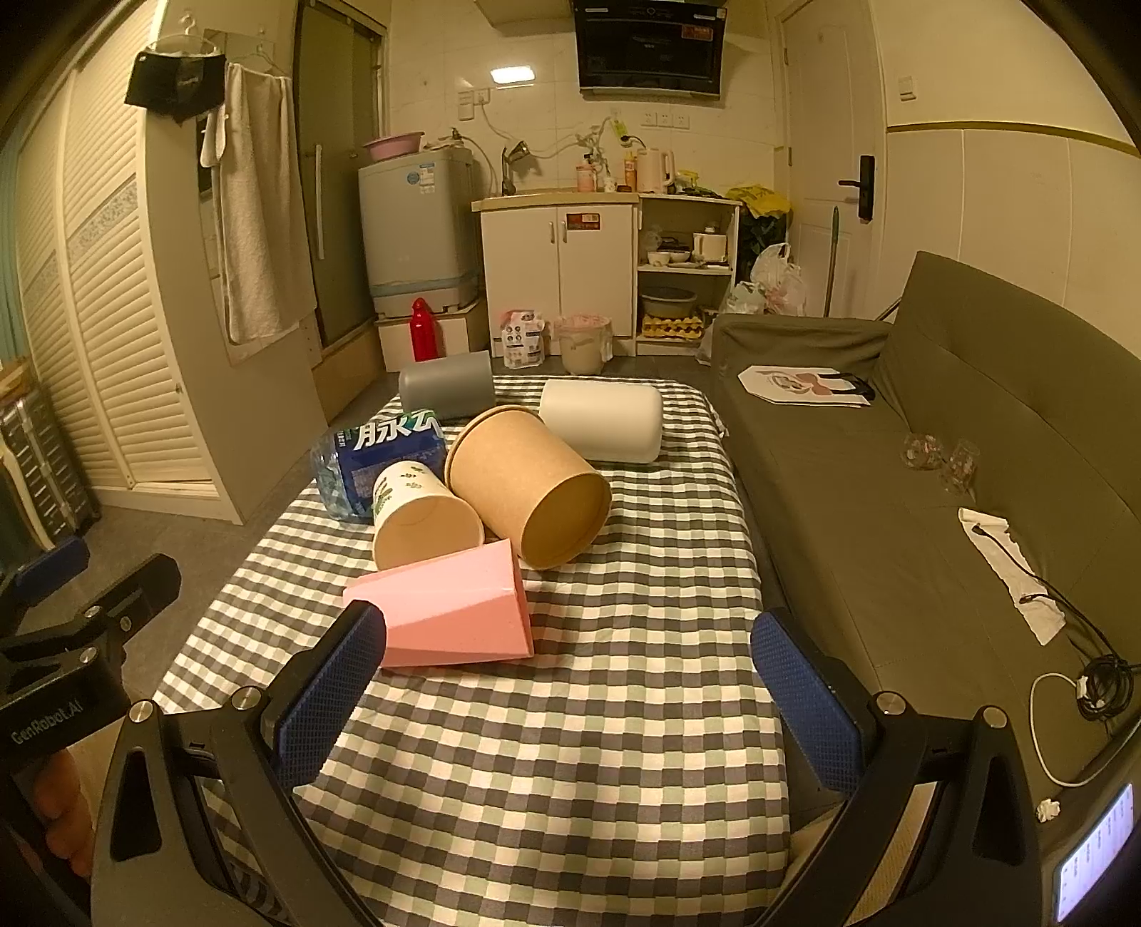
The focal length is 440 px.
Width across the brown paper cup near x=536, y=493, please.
approximately 70 millimetres

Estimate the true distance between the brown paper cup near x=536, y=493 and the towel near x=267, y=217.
approximately 1462 millimetres

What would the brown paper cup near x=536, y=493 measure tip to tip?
approximately 116 millimetres

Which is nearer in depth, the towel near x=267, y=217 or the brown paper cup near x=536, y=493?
the brown paper cup

